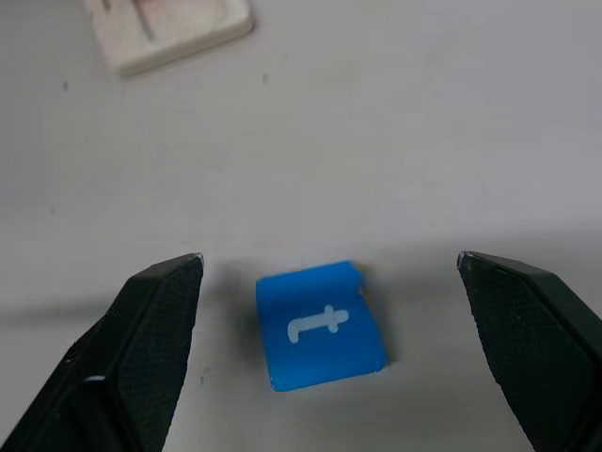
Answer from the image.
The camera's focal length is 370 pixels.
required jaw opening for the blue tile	3 cm
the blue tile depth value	10 cm
